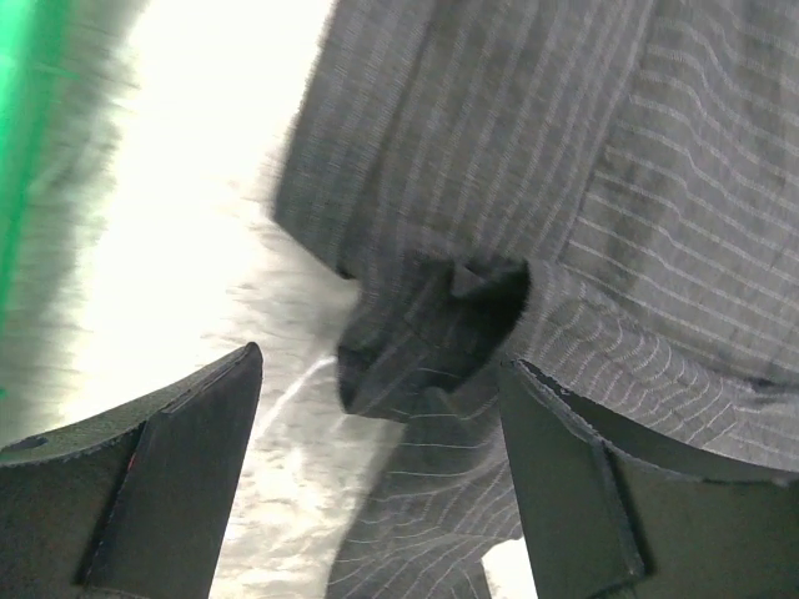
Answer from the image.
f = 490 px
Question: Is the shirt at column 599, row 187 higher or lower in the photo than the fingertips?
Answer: In the photo, the shirt at column 599, row 187 appears higher than the fingertips.

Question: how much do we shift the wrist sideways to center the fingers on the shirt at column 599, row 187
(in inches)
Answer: That's 3.9 in to the right.

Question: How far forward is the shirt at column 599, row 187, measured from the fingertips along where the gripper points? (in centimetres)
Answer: 10.4 cm from the fingertips.

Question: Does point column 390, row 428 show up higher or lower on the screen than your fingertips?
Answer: In the frame, point column 390, row 428 appears lower than the fingertips.

